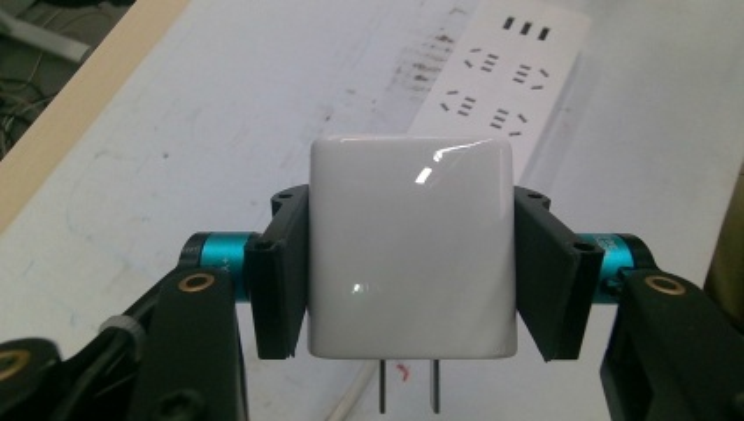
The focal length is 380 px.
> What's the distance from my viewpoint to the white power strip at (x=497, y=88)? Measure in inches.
11.0 inches
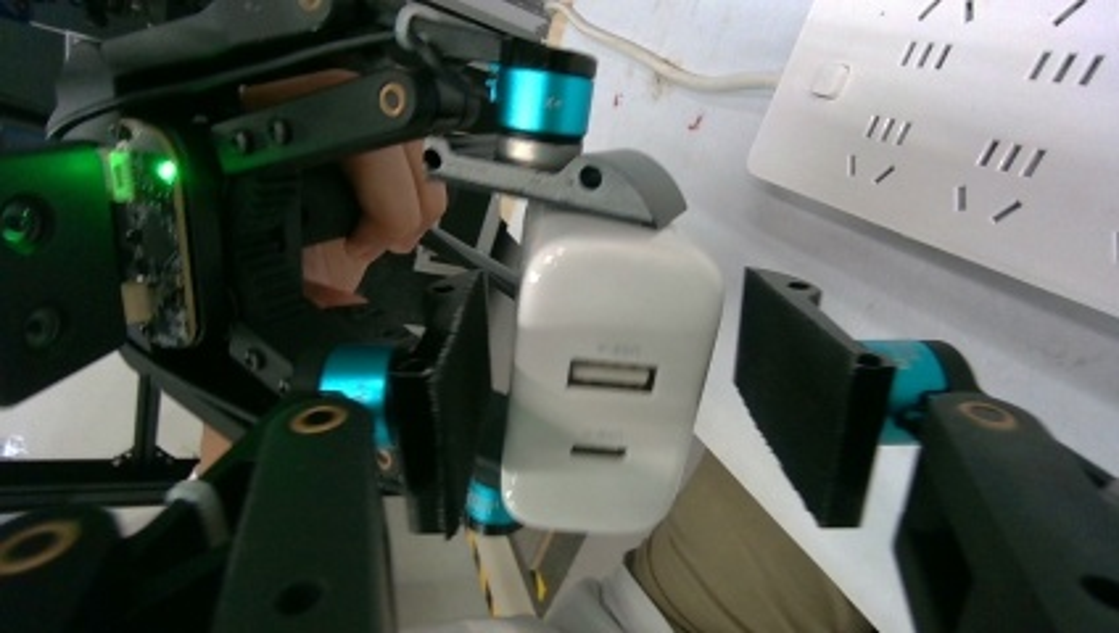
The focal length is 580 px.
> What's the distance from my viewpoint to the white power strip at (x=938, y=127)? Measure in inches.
7.2 inches
